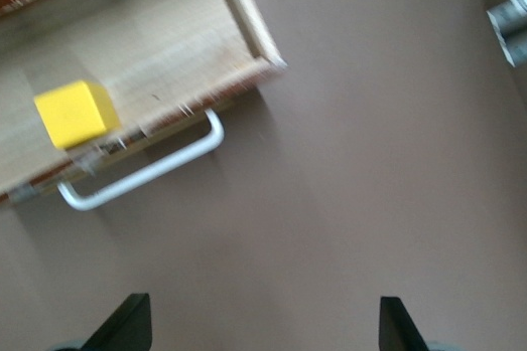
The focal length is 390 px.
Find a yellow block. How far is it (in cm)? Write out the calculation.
Pixel: (76, 112)
Edges: (44, 124), (110, 99)
Size in pixels = √((110 − 44)² + (124 − 99)²) = 71 px
Real size ≈ 6.4 cm
Depth = focal length × real size / size in pixels = 390 × 6.4 / 71 = 35.2 cm
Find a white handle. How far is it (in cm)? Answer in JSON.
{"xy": [208, 143], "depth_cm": 38.5}
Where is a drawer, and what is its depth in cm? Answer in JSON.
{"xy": [161, 24], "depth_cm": 39.8}
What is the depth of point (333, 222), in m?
0.55
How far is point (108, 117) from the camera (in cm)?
37.1
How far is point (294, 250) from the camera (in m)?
0.55
